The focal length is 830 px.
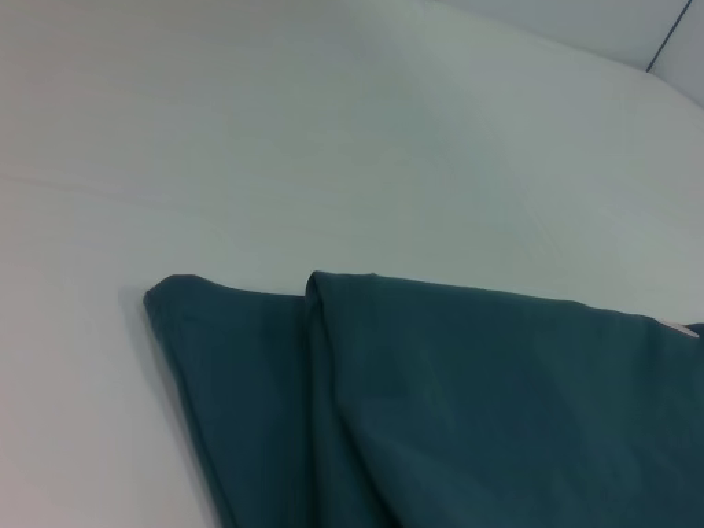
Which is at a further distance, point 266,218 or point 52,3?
point 52,3

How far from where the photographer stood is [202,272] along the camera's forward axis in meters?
0.35

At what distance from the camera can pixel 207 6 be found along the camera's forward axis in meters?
0.66

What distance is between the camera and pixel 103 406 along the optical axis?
267 mm

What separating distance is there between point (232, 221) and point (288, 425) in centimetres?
13.1

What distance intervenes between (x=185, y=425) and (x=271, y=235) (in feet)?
0.46

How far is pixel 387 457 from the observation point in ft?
0.97

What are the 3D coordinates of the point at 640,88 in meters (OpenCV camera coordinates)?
(0.375, -0.230, 1.105)

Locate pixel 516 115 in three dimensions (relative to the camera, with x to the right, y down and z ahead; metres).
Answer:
(0.148, -0.134, 0.756)

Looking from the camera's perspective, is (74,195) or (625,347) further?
(625,347)

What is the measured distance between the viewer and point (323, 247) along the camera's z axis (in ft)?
1.34

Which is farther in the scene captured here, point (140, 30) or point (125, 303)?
point (140, 30)

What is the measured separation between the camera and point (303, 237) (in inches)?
16.11

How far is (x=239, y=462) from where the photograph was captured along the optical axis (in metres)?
0.27

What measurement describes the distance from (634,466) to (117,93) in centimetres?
32.2

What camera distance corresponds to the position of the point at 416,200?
505 millimetres

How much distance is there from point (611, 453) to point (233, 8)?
1.566 ft

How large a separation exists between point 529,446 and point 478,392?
0.098ft

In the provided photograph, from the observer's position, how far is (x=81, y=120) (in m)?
0.42

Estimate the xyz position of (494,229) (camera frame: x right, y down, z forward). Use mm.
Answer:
(88, -21, 517)

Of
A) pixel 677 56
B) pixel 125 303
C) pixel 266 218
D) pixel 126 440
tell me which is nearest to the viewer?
pixel 126 440

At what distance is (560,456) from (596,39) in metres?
0.94

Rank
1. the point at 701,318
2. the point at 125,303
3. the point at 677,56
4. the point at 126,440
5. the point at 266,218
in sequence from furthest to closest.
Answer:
the point at 677,56 → the point at 701,318 → the point at 266,218 → the point at 125,303 → the point at 126,440
